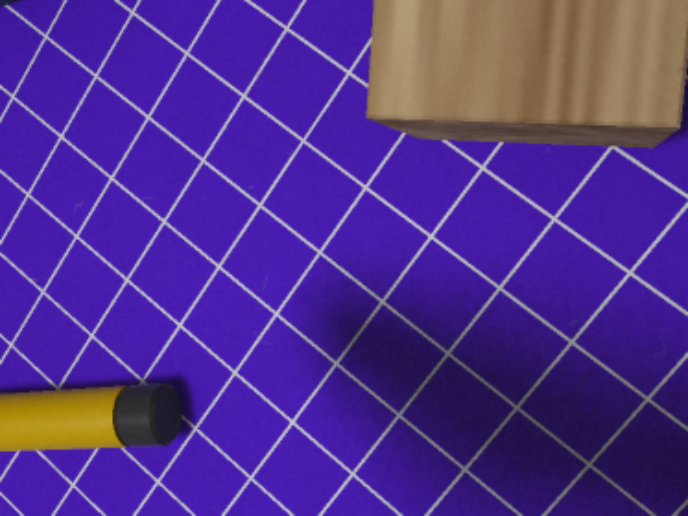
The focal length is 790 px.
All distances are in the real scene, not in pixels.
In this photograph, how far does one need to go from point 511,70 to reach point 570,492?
9.2cm

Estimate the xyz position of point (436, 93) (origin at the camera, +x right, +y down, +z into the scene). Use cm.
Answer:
(1.4, -2.5, 12.1)

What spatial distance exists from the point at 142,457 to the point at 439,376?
0.255ft

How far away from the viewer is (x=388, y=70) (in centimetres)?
12.3

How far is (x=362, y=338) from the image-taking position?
0.17 m

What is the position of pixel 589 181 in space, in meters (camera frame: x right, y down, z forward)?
(0.049, -0.015, 0.159)

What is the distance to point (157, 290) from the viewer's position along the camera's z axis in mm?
189

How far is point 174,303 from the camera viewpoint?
7.38 inches

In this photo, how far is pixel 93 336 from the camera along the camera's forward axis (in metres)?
0.20

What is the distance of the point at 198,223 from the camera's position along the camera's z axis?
0.604 ft

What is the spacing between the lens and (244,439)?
0.18m

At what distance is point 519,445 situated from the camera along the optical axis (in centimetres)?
16.6
